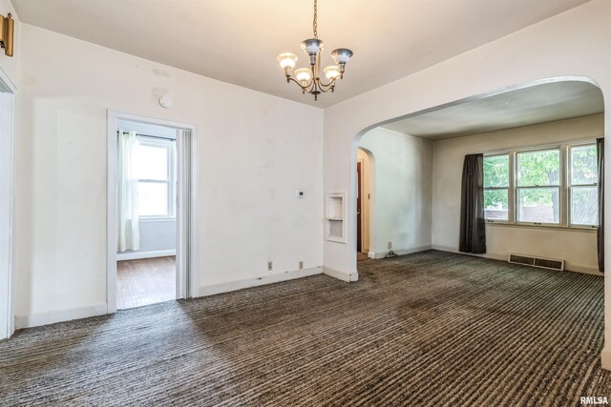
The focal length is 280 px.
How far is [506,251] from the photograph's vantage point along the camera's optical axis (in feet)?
19.1

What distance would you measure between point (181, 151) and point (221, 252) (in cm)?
137

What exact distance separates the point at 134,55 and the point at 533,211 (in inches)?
274

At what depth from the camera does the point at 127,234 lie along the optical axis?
19.8 ft

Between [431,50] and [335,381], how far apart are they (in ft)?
10.1

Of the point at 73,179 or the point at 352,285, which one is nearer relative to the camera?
the point at 73,179

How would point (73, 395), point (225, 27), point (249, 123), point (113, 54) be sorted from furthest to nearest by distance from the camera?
1. point (249, 123)
2. point (113, 54)
3. point (225, 27)
4. point (73, 395)

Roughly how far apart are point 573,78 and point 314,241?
3.50 meters

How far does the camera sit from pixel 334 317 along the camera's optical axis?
9.63ft

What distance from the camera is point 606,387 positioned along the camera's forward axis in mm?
1834

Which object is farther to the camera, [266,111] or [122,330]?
[266,111]

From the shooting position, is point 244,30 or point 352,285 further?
point 352,285

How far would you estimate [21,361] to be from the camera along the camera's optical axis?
211cm

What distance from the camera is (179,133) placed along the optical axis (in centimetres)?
353

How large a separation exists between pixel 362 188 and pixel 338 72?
4.56 m

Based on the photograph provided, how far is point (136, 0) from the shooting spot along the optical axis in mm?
2195

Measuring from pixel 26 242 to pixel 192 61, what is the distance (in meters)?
2.41

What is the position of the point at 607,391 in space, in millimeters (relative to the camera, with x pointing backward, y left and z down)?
(-1794, -1911, 1190)

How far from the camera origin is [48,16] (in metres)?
2.46

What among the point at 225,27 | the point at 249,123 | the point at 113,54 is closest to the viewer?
the point at 225,27

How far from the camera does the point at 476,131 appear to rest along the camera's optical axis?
19.5 ft

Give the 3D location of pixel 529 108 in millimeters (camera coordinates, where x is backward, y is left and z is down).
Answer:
(-4441, -3506, -1495)

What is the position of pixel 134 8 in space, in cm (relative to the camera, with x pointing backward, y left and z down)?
(-229, 138, -158)
